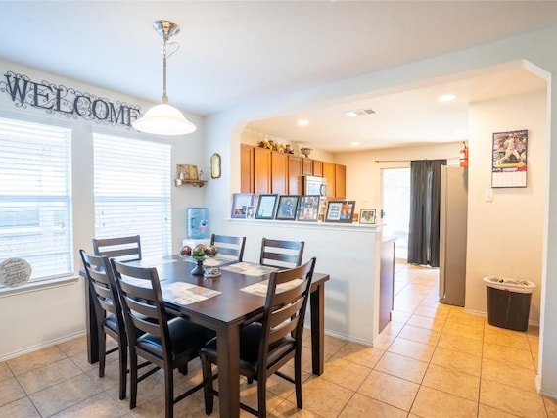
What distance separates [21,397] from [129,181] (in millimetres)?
2074

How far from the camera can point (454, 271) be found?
3740 mm

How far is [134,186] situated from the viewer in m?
3.40

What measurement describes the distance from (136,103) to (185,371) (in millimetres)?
2812

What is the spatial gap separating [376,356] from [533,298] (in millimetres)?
2008

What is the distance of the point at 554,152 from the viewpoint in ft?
6.34

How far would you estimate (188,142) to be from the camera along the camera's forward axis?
395 cm

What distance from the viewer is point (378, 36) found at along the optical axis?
6.87 ft

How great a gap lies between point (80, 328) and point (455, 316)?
4.00 metres

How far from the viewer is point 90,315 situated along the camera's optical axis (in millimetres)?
2365

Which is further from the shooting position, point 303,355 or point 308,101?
point 308,101

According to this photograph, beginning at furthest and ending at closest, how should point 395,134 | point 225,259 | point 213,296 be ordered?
point 395,134 → point 225,259 → point 213,296

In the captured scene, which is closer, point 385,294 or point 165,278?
point 165,278

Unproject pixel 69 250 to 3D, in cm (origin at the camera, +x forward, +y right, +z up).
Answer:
(287, -201, -40)

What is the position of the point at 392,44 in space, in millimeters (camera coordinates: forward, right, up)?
(2200, 836, 1210)

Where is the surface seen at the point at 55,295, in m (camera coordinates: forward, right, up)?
(2.77, -2.07, -0.80)

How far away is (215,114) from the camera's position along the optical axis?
3.99 meters

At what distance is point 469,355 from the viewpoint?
2.55 meters

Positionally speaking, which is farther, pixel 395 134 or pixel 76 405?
pixel 395 134

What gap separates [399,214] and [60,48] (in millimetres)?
6219

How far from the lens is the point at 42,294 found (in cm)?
269

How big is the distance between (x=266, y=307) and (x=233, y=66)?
2056mm

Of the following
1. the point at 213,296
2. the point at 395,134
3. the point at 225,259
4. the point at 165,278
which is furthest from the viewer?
the point at 395,134
